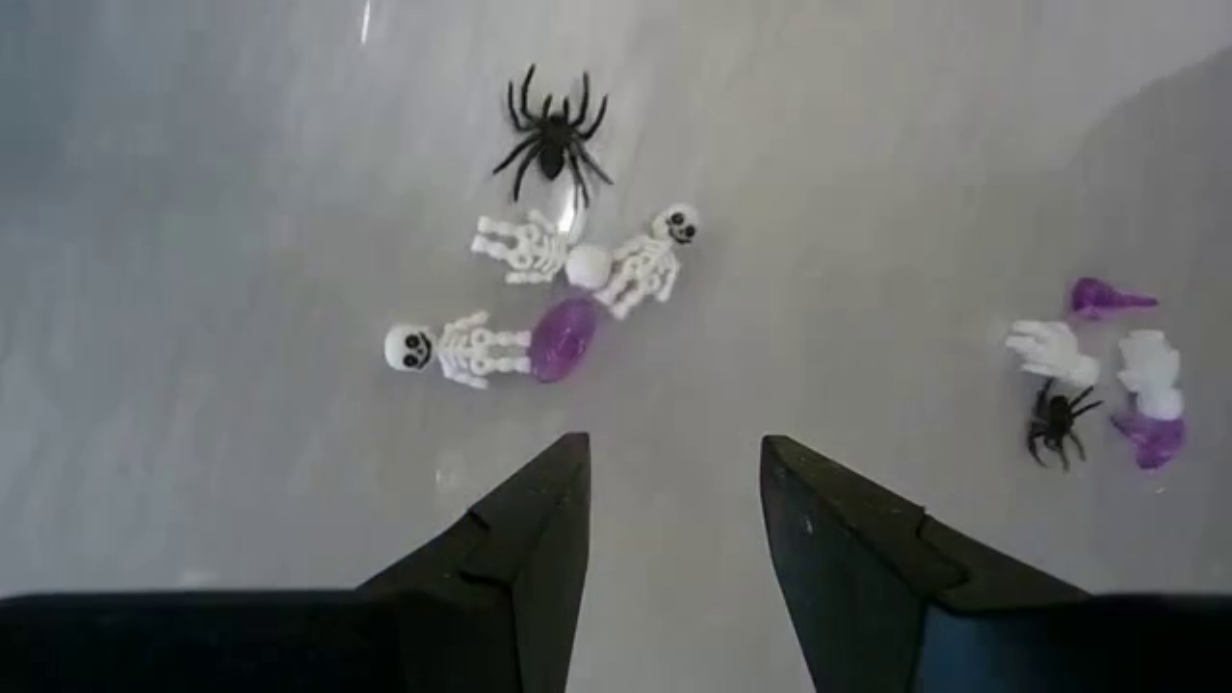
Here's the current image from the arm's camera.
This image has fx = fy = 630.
**Check the length of the translucent purple blob at (x=563, y=341). (in millimetres) No need to be exact.**
about 25 millimetres

**Planning a pinch grasp: is the translucent purple blob at (x=563, y=341) narrower than the 27 millimetres finger gap?**
yes

**Estimate the camera's range to the translucent purple blob at (x=563, y=341). (in millimetres) No need to be exact.**
about 168 millimetres

**distance from camera to the black plastic spider at (x=553, y=139)? (in millimetres) No need to be exact.**
about 159 millimetres

